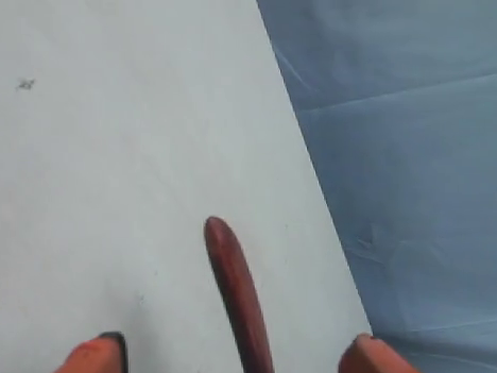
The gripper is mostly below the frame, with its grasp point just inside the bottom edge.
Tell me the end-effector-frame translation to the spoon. left: 0.003m / up: 0.013m / forward: 0.024m
